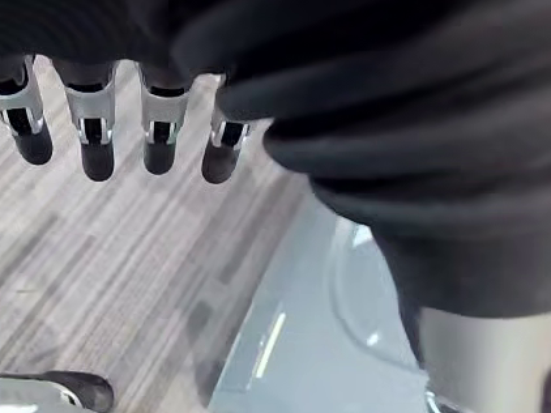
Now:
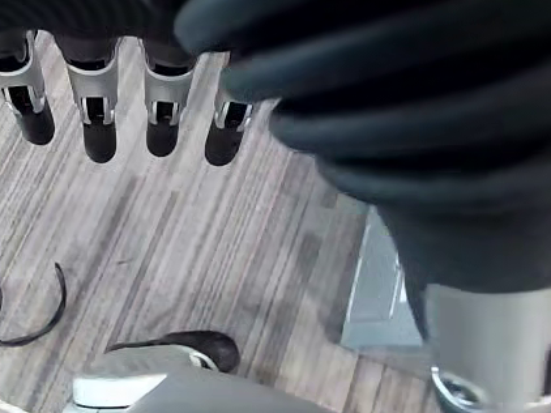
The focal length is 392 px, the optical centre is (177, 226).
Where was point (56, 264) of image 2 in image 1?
out of view
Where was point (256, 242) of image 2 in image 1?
[156, 298]
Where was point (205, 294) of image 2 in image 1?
[96, 338]
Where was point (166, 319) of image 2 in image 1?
[52, 356]
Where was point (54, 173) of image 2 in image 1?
out of view
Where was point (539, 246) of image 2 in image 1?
on the gripper
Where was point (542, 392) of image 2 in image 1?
on the gripper
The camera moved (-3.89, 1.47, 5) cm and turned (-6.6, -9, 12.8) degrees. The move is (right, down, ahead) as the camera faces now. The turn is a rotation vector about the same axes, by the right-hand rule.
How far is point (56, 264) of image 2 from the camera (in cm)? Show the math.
Same point in image 1: out of view, so can't triangulate
Depth by eye ≈ 60.2 cm
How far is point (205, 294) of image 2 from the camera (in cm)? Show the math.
Same point in image 1: (96, 338)
Lens distortion: small
With the camera's turn undone = (96, 338) rotated by (6.6, 9, -12.8) degrees = (180, 297)
Disparity in x = 180 − 205 = -25 px
Pixels from centre = 180 − 177 = 3 px
Depth = (focal length × move right − pixels from centre × move ahead) / disparity = (392 × (-3.89) − 3 × 5) / (-25) = (-1524.88 − 15) / (-25) = -1539.88 / (-25) = 61.6 cm
